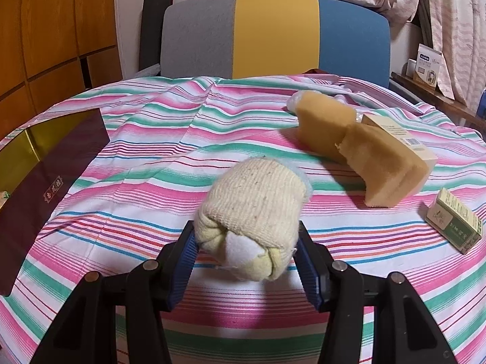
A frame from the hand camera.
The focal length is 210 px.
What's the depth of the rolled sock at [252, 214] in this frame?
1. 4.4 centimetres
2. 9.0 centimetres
2.
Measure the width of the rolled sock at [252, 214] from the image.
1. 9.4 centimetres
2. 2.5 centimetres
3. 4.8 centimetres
3.
